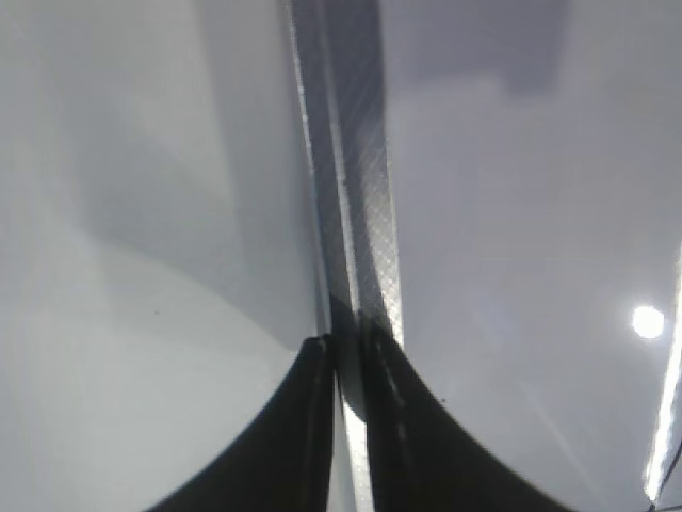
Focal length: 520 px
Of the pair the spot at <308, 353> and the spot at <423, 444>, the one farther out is the spot at <308, 353>.
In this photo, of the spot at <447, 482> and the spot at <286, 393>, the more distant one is the spot at <286, 393>.
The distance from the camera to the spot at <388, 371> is 9.8 cm.
